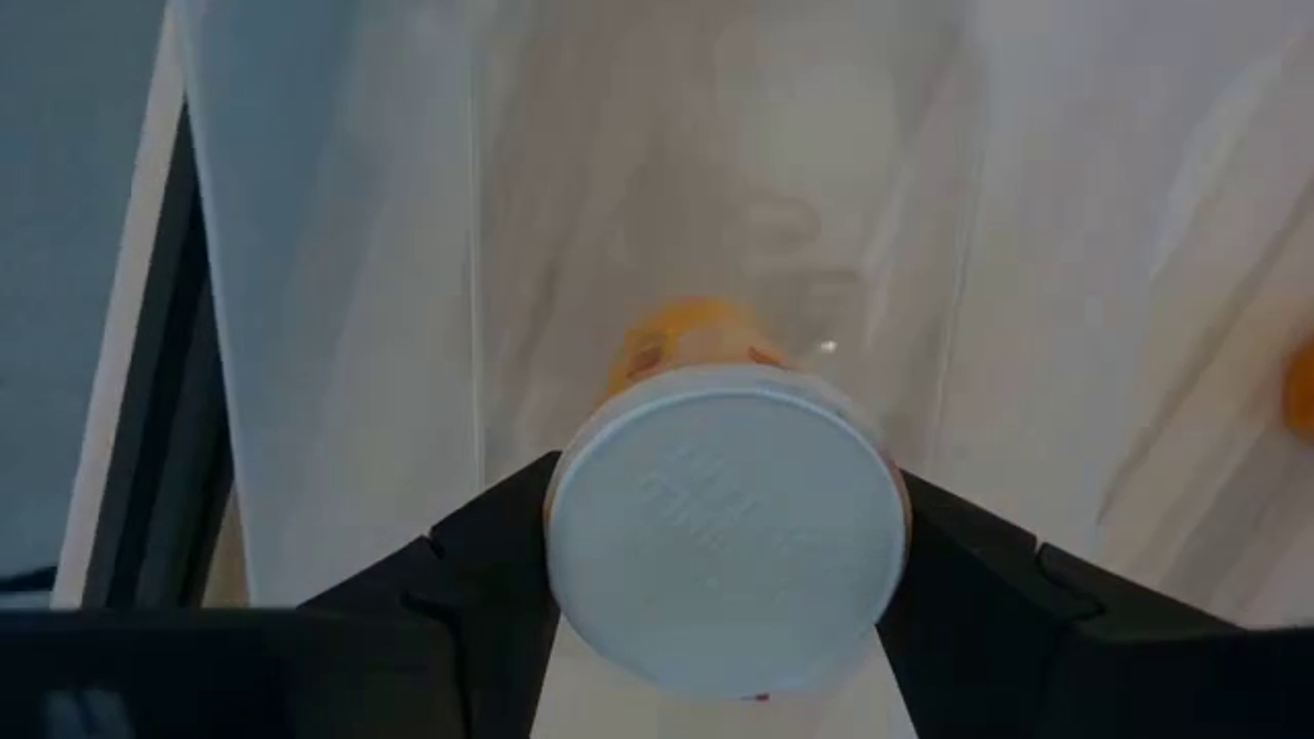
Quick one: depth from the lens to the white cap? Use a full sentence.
The z-distance from the camera to the white cap is 7.9 cm.
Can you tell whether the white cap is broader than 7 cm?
No.
